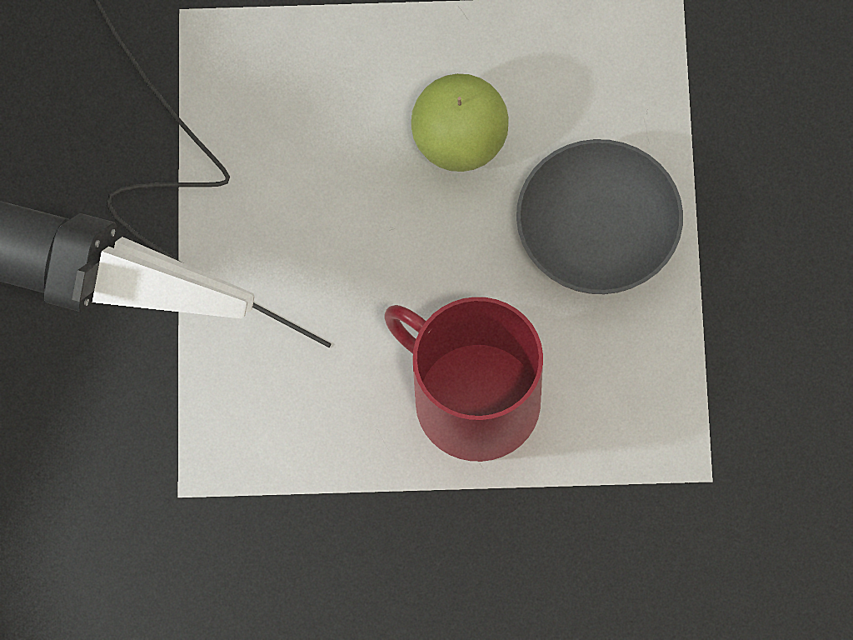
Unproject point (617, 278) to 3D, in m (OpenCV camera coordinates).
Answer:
(0.139, -0.030, 2.216)

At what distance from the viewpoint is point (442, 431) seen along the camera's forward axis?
7.021 ft

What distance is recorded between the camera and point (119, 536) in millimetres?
2167

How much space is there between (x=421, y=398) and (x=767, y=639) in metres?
0.295

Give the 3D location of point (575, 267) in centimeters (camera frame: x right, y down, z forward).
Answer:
(10.9, -3.8, 222.5)

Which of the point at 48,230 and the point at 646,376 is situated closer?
the point at 48,230

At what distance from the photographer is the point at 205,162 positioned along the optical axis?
226.5 centimetres

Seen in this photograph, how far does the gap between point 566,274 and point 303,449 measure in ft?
0.753

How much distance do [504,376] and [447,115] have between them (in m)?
0.193

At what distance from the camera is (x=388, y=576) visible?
2.153 m

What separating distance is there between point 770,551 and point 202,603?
403mm

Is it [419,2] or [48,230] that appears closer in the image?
[48,230]

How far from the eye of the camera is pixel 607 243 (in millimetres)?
2232

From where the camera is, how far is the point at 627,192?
2.244 meters

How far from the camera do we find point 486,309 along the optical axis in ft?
7.010

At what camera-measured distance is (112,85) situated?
228.8 cm
